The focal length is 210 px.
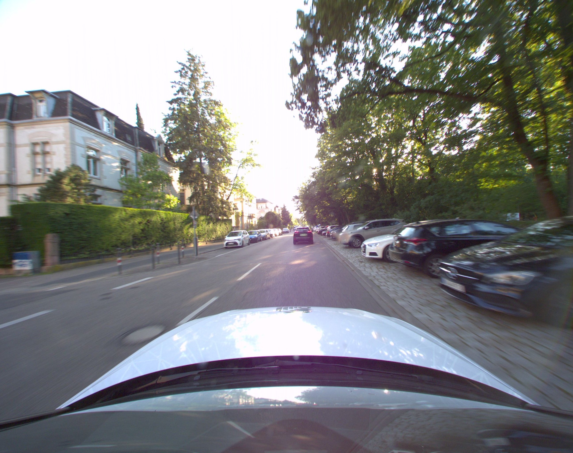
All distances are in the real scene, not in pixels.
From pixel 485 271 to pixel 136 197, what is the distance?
89.1 ft

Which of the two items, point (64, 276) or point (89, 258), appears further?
point (89, 258)

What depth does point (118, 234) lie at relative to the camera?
1319 centimetres

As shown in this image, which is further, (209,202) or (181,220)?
(209,202)

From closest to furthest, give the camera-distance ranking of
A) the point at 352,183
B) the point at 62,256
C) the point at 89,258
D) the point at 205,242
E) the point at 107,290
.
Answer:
the point at 107,290
the point at 62,256
the point at 89,258
the point at 352,183
the point at 205,242

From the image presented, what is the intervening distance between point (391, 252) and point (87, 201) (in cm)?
1830

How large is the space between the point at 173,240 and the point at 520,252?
20.5 m

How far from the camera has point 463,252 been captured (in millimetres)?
4036

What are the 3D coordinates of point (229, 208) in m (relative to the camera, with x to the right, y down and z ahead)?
(-7.77, -2.14, 27.30)

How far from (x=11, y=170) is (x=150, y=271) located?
18130 millimetres

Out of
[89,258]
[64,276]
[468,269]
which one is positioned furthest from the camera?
[89,258]

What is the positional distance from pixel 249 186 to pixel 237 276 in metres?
30.6

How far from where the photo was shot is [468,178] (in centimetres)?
1217

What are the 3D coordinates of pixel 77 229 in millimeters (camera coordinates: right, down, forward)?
(-10810, 209, 10900)

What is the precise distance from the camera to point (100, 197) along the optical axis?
18566 mm

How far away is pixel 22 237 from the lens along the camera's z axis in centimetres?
992

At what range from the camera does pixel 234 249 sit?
17607mm

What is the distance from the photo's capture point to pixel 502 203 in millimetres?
9583

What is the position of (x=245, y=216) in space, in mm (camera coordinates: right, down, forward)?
(-12851, -2349, 61130)

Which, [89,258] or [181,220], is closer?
[89,258]

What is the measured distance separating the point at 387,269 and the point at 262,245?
13.5 metres

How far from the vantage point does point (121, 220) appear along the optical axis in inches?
532

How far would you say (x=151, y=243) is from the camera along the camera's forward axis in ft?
52.9
